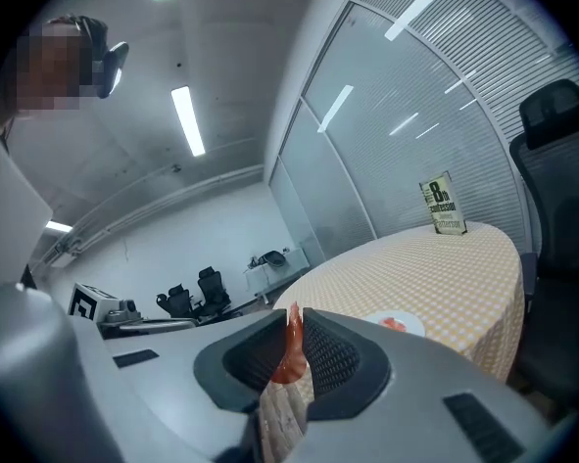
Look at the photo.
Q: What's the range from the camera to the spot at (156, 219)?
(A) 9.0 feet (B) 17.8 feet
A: (A)
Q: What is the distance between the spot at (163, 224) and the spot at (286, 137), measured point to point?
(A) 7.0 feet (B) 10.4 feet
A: (B)
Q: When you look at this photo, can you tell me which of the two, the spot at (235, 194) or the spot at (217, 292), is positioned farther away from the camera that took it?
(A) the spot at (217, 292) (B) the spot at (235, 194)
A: (B)
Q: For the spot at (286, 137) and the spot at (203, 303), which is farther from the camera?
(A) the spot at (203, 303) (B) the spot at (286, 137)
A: (A)
